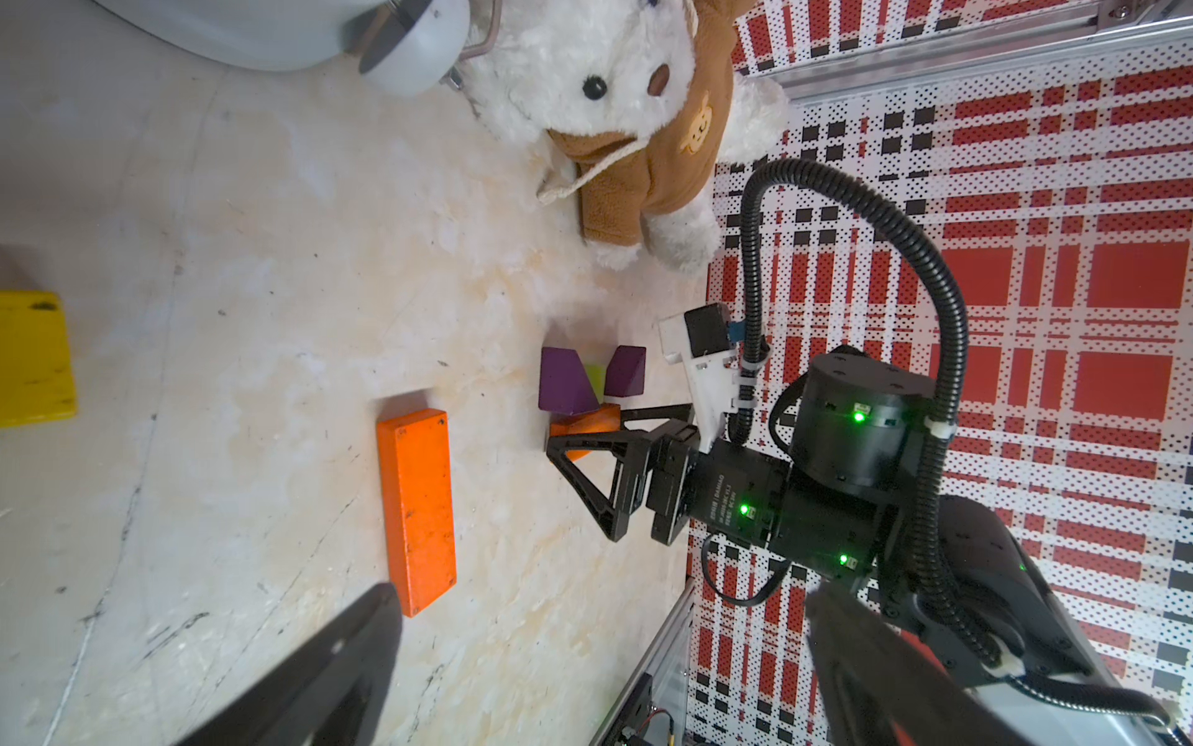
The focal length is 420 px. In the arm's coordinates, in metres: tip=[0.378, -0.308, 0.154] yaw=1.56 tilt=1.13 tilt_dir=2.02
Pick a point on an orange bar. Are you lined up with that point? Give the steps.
Orange bar: pixel (412, 439)
Where the gripper would land if lowered straight down: (281, 502)
Offset right in the image ≈ 0.047 m
Offset up in the image ≈ 0.015 m
Image right, in the arm's axes = (cos(yaw), sin(yaw)) = (cos(1.56), sin(1.56)) = (0.011, 1.000)
Image up, in the arm's axes = (-sin(yaw), cos(yaw)) = (-1.000, 0.011)
Move = offset right · image right + offset up · image up = 0.047 · (0.011, 1.000) + 0.015 · (-1.000, 0.011) = (-0.014, 0.047) m
New position = tip + move = (0.378, -0.308) + (-0.014, 0.047) = (0.364, -0.261) m
Length of the move = √((-0.014)² + 0.047²) = 0.049 m
Lined up (within 0.02 m)? 0.049 ≥ 0.02, so no
